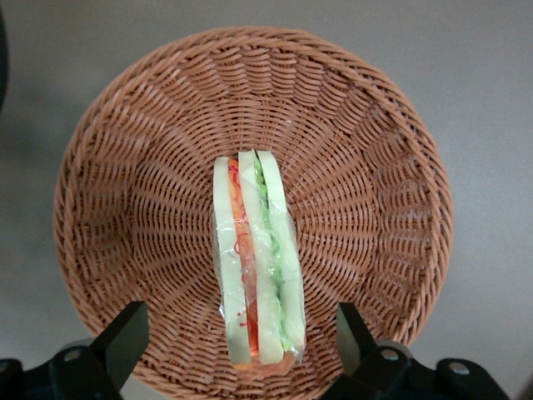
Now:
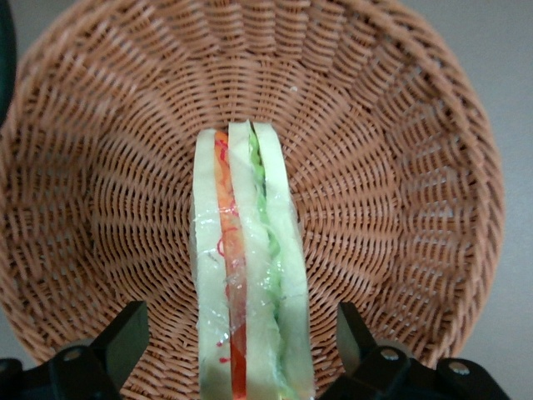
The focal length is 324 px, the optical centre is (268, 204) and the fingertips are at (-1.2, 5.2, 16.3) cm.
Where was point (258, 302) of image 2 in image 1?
[264, 285]
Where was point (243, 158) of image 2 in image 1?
[250, 180]
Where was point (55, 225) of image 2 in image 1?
[106, 235]
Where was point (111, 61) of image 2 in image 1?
[147, 109]
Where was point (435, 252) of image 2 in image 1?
[405, 247]
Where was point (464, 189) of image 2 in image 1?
[422, 197]
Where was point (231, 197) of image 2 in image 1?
[243, 210]
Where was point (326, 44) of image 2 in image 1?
[311, 88]
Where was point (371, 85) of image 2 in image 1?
[348, 117]
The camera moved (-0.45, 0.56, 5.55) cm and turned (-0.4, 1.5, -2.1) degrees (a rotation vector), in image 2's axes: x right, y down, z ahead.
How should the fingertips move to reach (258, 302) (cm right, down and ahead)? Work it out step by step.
Match in image 1: (264, 285)
Lens distortion: small
Without the rotation = (264, 285) rotated by (0.4, -1.5, 2.1) degrees = (253, 282)
Shift in y = 282 - 302 = -20 px
Pixels from centre = 282 - 204 = 78 px
Depth = (focal length * move down - pixels from centre * move ahead) / shift = (324 * 0.56 - 78 * 5.55) / (-20) = (181.44 - 432.9) / (-20) = -251.46 / (-20) = 12.6 cm
Right of the camera = (x - centre x) * depth / focal length = (258 - 268) * 12.6 / 324 = -0.4 cm
Down from the camera = (y - centre y) * depth / focal length = (302 - 204) * 12.6 / 324 = 3.8 cm
From the fingertips = (right, down, depth) - fingertips = (-0.4, 3.8, 12.6) - (-1.2, 5.2, 16.3) = (0.8, -1.4, -3.7) cm
Between the fingers? no
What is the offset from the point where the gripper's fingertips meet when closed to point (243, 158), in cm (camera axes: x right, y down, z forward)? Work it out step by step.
Match in image 1: (250, 180)
Lens distortion: small
Without the rotation = (250, 180) rotated by (0.4, -1.5, 2.1) degrees = (242, 177)
Shift in y = 177 - 158 = 19 px
Pixels from centre = 177 - 204 = -27 px
Depth = (focal length * move down - pixels from centre * move ahead) / shift = (324 * 0.56 - (-27) * 5.55) / 19 = (181.44 - (-149.85)) / 19 = 331.29 / 19 = 17.4 cm
Right of the camera = (x - centre x) * depth / focal length = (243 - 268) * 17.4 / 324 = -1.3 cm
Down from the camera = (y - centre y) * depth / focal length = (158 - 204) * 17.4 / 324 = -2.5 cm
From the fingertips = (right, down, depth) - fingertips = (-1.3, -2.5, 17.4) - (-1.2, 5.2, 16.3) = (-0.1, -7.7, 1.1) cm
Between the fingers? no
